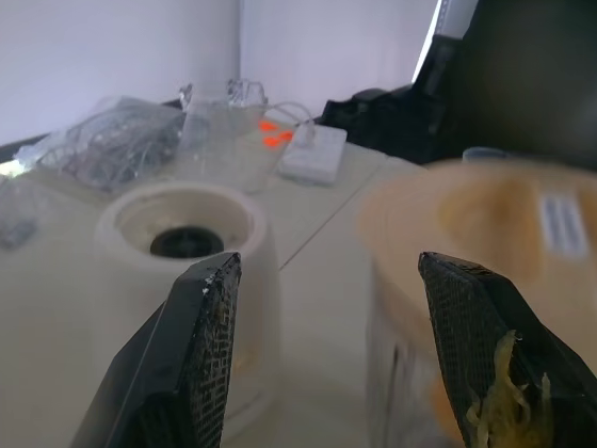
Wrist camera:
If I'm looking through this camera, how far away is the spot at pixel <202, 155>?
23.5 inches

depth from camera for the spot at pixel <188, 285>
3.0 inches

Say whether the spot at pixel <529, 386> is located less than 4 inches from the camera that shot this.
yes

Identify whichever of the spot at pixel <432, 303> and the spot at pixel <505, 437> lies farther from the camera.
the spot at pixel <432, 303>

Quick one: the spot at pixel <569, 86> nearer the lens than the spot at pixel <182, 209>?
no

